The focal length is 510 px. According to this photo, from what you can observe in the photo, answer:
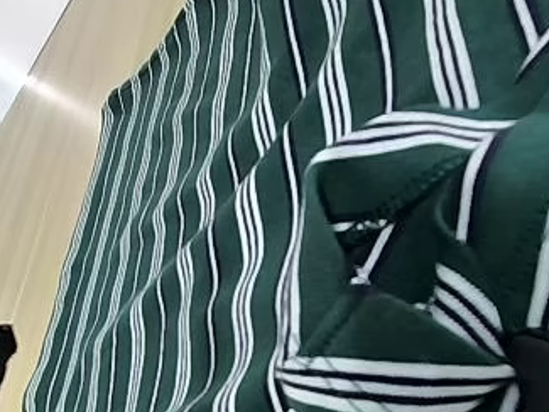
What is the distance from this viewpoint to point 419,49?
0.158 metres

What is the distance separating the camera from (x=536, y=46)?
128 millimetres

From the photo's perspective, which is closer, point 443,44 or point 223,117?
point 443,44

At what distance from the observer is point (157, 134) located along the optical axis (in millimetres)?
323

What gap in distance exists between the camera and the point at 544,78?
0.122 metres

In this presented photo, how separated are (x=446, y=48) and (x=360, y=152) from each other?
76 mm

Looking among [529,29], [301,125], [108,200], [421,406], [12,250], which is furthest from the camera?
[12,250]

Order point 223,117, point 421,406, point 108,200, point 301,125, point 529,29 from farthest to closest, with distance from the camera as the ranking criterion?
point 108,200, point 223,117, point 301,125, point 529,29, point 421,406

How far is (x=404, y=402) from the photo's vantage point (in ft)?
0.250

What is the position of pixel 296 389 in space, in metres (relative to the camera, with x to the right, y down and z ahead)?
(0.004, 0.030, 0.080)

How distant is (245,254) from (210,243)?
0.023m

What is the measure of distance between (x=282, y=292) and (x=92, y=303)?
0.198 metres

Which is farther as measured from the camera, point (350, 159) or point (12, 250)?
point (12, 250)

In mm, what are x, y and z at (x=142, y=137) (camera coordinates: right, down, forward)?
(-87, -44, 342)

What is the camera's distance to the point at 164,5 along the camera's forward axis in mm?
419

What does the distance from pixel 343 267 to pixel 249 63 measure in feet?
0.626

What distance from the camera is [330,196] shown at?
9.1cm

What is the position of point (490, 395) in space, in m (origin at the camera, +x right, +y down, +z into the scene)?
(0.035, 0.031, 0.081)

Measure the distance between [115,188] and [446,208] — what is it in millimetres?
300

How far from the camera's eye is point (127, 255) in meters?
0.269

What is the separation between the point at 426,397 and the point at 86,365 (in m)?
0.231

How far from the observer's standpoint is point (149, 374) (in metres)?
0.203
